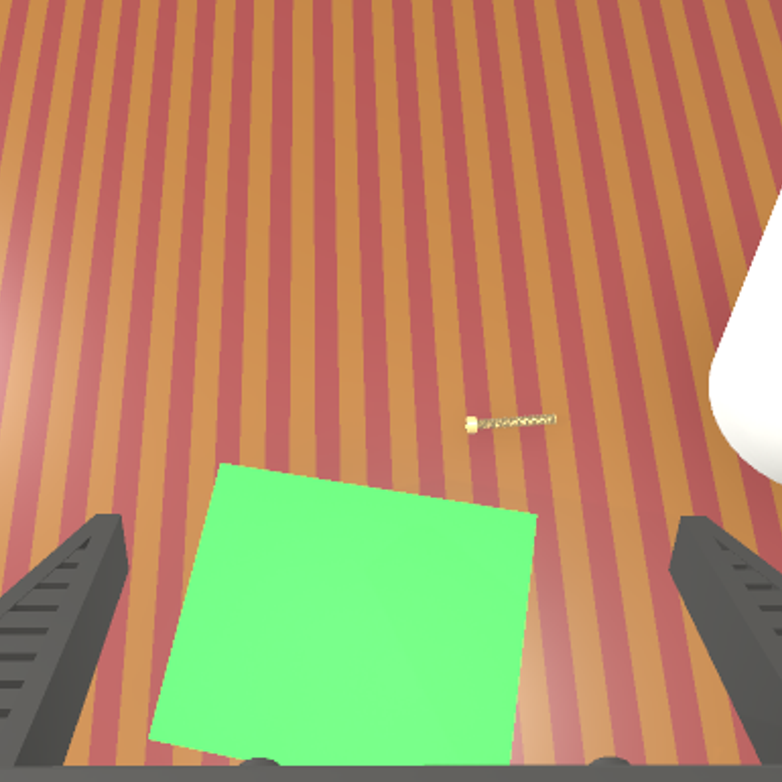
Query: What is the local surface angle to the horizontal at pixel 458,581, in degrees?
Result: 0
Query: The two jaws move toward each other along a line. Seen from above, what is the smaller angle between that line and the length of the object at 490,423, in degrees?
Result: 3
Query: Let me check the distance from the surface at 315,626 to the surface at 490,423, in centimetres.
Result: 8
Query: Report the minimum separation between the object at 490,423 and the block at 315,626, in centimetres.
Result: 3
